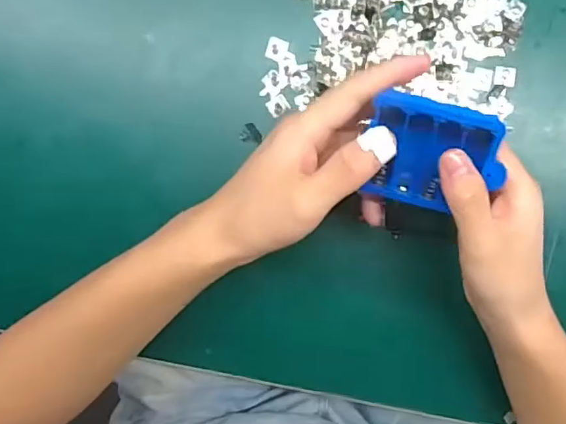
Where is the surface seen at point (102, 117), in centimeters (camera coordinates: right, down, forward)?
(-12.5, -6.6, 39.2)

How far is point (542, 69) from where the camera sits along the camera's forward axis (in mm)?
370

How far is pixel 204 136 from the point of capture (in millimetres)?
385

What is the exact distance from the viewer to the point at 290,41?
0.380 metres

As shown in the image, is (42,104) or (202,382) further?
(202,382)

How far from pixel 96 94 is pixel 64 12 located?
5.9 centimetres

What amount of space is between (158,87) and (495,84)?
0.796 feet

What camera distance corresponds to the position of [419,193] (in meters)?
0.309

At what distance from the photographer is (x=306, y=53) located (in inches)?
14.95

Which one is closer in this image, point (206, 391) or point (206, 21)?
point (206, 21)

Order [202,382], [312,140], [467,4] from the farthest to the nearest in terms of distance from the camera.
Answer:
[202,382]
[467,4]
[312,140]

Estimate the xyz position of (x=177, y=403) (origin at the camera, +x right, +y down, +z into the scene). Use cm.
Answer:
(-9.7, 18.2, 49.9)

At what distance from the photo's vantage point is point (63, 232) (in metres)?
0.398

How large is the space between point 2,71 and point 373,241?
0.285m

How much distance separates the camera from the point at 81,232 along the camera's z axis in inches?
15.61

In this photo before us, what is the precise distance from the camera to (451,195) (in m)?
0.278

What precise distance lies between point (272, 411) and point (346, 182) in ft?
1.053

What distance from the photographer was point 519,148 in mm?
373

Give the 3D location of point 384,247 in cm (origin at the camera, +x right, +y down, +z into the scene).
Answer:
(7.7, 2.7, 38.7)

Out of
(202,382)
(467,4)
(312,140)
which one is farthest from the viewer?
(202,382)

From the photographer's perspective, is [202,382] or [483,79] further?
[202,382]

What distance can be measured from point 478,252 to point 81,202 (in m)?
0.278

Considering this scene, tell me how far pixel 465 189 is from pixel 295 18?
7.26 inches
